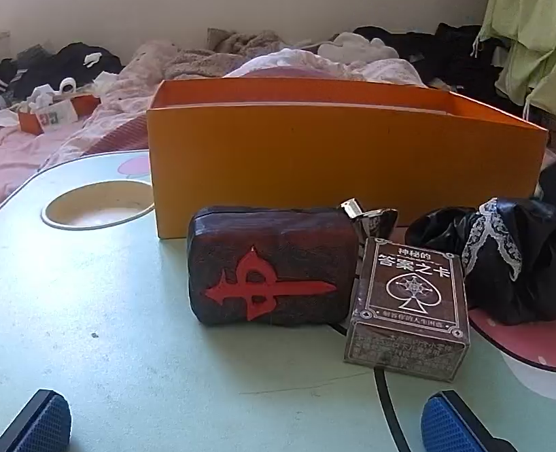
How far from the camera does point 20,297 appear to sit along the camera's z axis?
0.160 m

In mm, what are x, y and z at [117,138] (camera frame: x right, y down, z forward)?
(-156, -90, 388)

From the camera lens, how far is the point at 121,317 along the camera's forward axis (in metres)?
0.154

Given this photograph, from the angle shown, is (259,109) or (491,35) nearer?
(259,109)

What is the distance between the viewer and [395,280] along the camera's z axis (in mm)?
141

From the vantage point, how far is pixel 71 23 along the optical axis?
49.34 inches

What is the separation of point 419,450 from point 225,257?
0.089 m

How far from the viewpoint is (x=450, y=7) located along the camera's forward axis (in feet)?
4.213

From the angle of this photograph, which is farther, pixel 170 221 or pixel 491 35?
pixel 491 35

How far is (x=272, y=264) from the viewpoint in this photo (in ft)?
0.467

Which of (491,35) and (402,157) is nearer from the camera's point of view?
(402,157)

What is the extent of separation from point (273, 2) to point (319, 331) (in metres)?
1.382

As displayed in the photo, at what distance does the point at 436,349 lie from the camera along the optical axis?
12.2 cm

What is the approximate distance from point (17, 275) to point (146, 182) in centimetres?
11.4

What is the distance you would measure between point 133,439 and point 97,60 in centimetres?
139.6

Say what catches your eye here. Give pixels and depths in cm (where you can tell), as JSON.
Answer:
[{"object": "orange box", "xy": [341, 160], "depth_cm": 20.5}, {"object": "black lace-trimmed cloth", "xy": [518, 255]}, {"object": "brown card box", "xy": [409, 310], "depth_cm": 12.9}]

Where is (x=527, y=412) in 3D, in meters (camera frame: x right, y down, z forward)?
(0.088, 0.060, 0.115)

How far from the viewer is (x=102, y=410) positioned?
0.370ft
